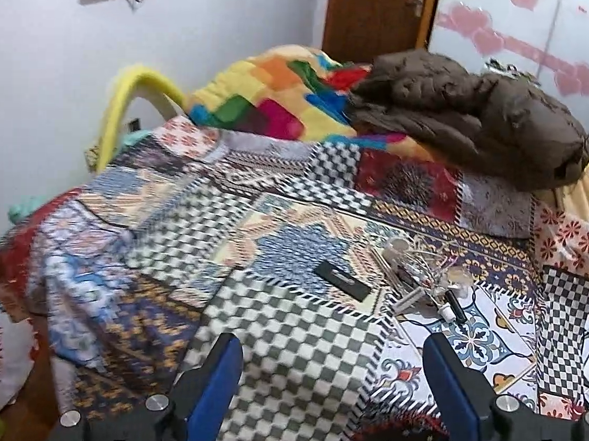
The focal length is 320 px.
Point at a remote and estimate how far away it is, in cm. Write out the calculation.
Pixel: (343, 280)
Edge pixels: (318, 265), (367, 295)
Span in the image = √((367 - 318)² + (295 - 265)²) = 57 px
Real span ≈ 7.3 cm
Depth = focal length · real span / span in the image = 320 · 7.3 / 57 = 41.0 cm
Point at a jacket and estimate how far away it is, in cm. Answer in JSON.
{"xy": [480, 123], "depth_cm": 52.0}
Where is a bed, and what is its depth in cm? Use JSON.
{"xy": [291, 337], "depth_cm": 33.3}
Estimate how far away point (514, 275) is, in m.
0.447
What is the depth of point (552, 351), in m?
0.425
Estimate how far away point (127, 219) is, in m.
0.402
